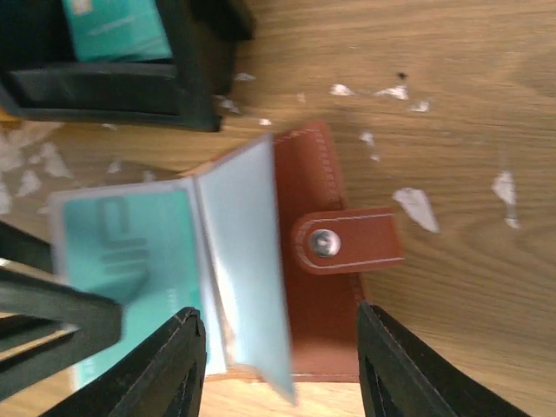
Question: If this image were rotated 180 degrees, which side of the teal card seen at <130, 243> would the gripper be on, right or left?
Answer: left

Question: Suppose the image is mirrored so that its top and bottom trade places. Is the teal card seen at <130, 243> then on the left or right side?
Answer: left

